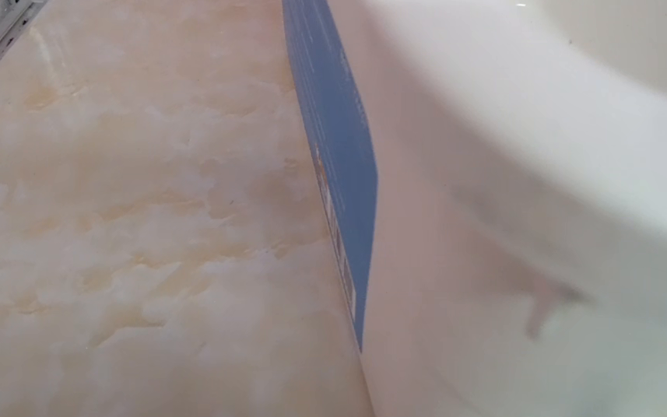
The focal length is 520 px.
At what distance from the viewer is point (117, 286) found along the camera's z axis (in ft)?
0.740

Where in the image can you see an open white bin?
(651, 115)

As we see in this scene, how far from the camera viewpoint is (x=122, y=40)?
333 millimetres

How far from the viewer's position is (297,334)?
0.705 feet

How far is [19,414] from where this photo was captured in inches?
7.61

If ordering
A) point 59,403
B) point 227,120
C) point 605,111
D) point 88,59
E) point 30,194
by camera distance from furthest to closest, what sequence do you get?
point 88,59 > point 227,120 > point 30,194 > point 59,403 > point 605,111

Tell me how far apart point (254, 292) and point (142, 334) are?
1.83 inches

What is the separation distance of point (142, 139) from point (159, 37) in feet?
0.298

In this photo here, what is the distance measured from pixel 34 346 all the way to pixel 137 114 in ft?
0.425

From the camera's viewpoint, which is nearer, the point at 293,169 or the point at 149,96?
the point at 293,169

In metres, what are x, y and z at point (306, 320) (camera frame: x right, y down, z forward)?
(-0.011, 0.042, 0.219)

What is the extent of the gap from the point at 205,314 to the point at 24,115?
0.164m

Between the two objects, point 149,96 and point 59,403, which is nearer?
point 59,403

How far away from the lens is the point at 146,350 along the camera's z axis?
209mm

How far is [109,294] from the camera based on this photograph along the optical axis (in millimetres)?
223

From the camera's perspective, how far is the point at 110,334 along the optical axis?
0.213 meters

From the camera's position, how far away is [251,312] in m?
0.220

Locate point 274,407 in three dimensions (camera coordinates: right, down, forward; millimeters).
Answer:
(-22, 67, 198)
